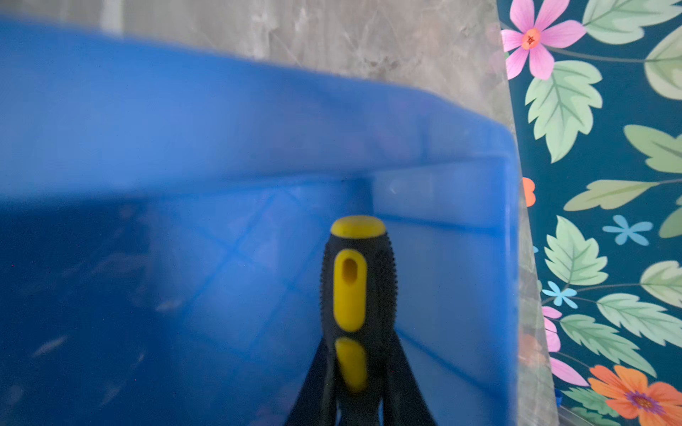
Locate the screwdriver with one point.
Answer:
(351, 288)

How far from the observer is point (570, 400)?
335 mm

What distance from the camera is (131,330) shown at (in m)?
0.07

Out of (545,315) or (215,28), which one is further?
(545,315)

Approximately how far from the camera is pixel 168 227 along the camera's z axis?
69 mm

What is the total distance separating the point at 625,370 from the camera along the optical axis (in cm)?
26.2

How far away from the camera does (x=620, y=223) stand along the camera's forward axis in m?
0.21

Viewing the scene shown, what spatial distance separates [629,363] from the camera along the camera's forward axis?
0.26 meters

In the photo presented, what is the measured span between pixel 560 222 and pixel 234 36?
30.4cm

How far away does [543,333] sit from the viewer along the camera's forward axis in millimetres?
288

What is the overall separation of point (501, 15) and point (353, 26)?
6.64 inches

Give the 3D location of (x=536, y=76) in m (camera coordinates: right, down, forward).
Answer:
(0.154, -0.102, 0.201)

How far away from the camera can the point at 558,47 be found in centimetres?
18.3

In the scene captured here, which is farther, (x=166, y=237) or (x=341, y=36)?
(x=341, y=36)

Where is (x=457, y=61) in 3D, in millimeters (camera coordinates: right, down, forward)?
(67, -87, 154)

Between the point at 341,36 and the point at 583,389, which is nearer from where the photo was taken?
the point at 341,36

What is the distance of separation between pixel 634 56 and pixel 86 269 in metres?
0.30
